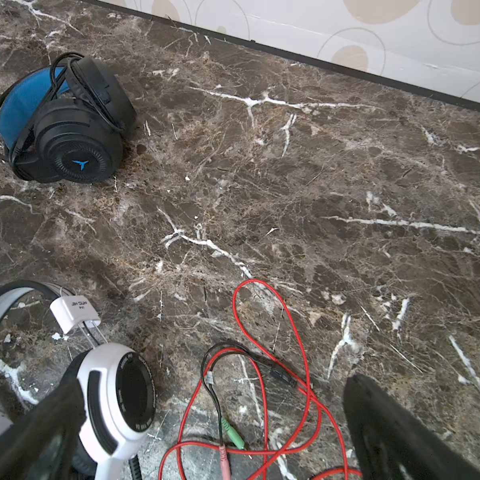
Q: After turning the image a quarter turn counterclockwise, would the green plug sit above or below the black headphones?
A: above
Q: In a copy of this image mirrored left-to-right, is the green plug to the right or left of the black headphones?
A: left
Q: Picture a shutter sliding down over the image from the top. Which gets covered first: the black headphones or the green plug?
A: the black headphones
